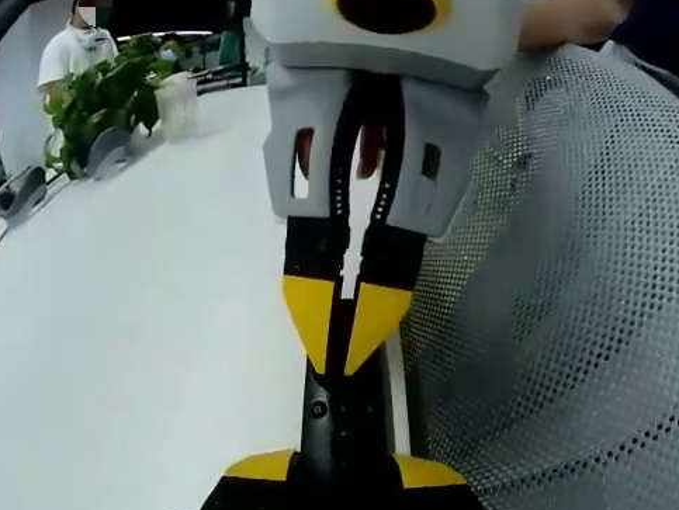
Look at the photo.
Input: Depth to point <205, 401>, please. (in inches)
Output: 5.1
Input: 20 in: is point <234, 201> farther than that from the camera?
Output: No
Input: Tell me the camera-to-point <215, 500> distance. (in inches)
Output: 2.2
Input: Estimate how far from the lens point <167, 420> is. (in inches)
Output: 4.6
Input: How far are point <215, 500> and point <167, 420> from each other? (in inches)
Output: 3.4
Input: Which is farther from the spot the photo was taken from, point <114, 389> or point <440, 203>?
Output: point <114, 389>
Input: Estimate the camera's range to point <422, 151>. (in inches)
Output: 3.6
